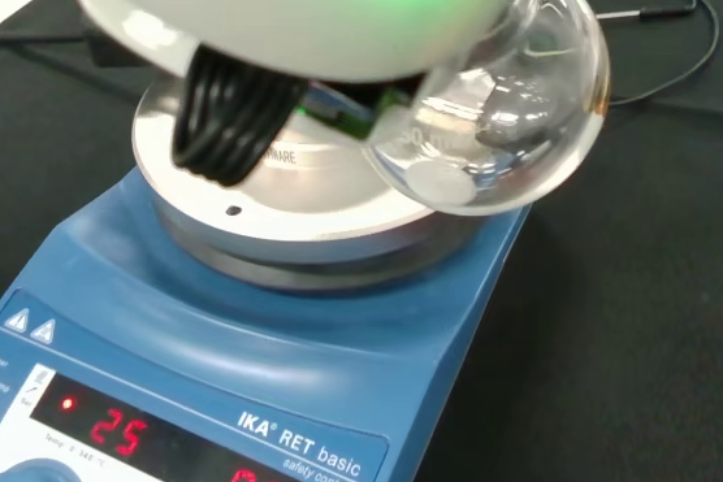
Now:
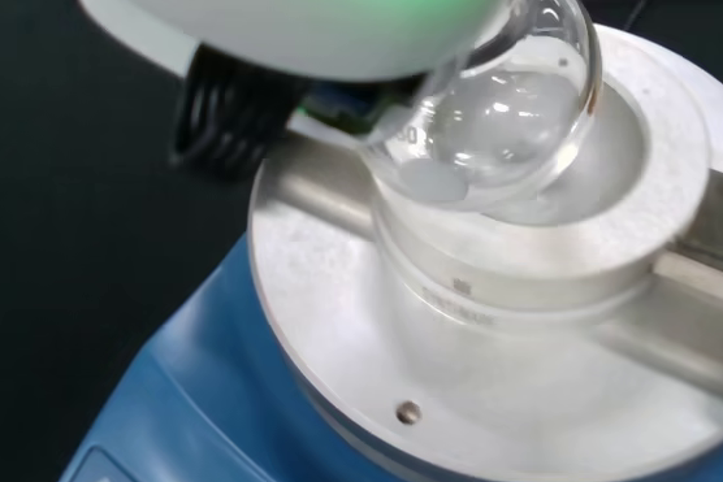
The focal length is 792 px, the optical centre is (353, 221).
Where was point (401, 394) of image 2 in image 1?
[229, 203]
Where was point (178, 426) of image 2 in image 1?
[81, 269]
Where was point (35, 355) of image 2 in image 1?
out of view
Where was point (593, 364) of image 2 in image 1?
[358, 179]
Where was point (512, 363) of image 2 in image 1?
[306, 182]
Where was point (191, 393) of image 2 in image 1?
[92, 249]
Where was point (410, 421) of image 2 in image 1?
[235, 216]
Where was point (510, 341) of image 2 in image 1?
[305, 171]
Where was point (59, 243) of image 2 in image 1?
out of view
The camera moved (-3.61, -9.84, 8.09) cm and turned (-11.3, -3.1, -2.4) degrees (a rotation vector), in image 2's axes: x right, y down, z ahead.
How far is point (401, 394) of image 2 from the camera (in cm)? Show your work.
Match in image 1: (229, 203)
Lens distortion: small
Without the rotation = (229, 203) rotated by (11.3, 3.1, 2.4) degrees = (274, 40)
Shift in y = 40 - 394 = -354 px
Pixels from centre = 40 - 221 = -181 px
Depth = (focal length * move down - pixels from centre * move ahead) / shift = (792 * (-9.84) - (-181) * 8.09) / (-354) = (-7793.28 - (-1464.29)) / (-354) = -6328.99 / (-354) = 17.9 cm
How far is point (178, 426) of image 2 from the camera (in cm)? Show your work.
Match in image 1: (81, 269)
Lens distortion: small
Without the rotation = (81, 269) rotated by (11.3, 3.1, 2.4) degrees = (128, 102)
Shift in y = 102 - 426 = -324 px
Pixels from centre = 102 - 221 = -119 px
Depth = (focal length * move down - pixels from centre * move ahead) / shift = (792 * (-9.84) - (-119) * 8.09) / (-324) = (-7793.28 - (-962.71)) / (-324) = -6830.57 / (-324) = 21.1 cm
